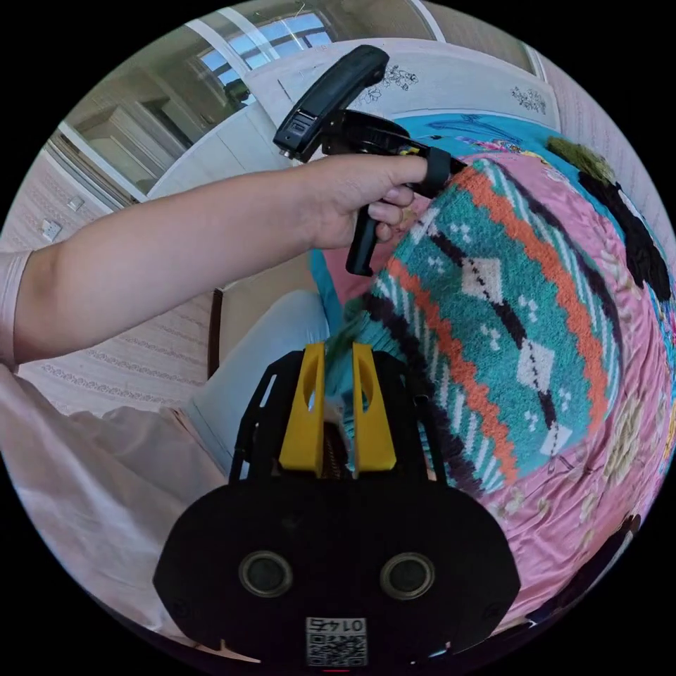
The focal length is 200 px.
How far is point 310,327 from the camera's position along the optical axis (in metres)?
0.360
